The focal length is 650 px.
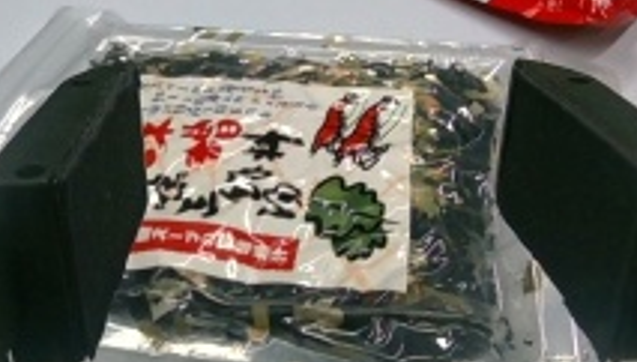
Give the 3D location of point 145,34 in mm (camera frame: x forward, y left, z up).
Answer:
(301, 83, 70)

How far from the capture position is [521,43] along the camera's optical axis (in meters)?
0.302

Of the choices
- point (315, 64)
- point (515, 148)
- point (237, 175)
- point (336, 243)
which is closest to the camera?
point (515, 148)

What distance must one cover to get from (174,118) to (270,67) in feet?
0.165

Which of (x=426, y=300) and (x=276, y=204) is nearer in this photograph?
(x=426, y=300)

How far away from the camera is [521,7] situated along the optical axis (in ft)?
0.996

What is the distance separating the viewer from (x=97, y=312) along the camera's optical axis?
8.4 cm

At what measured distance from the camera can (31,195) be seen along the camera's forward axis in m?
0.072

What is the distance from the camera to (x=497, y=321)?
0.634 ft

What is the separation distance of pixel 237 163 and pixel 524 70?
14.3cm

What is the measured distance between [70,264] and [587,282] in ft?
0.221

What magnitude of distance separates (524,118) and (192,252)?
12.7cm

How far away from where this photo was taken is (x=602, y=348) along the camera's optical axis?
0.089 metres

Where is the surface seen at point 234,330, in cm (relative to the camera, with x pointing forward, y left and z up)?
(18.9, 2.4, -4.3)

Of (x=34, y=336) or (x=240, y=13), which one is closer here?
(x=34, y=336)

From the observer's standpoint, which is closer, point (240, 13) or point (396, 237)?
point (396, 237)

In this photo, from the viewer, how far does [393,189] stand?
0.737 feet

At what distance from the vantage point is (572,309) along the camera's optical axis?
9.4 cm

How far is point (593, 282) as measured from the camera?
89 millimetres

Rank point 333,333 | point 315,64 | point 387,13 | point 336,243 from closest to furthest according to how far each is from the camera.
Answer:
point 333,333, point 336,243, point 315,64, point 387,13

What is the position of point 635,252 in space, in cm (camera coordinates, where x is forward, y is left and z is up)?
(8.1, -3.8, -0.9)

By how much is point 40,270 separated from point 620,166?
72 mm
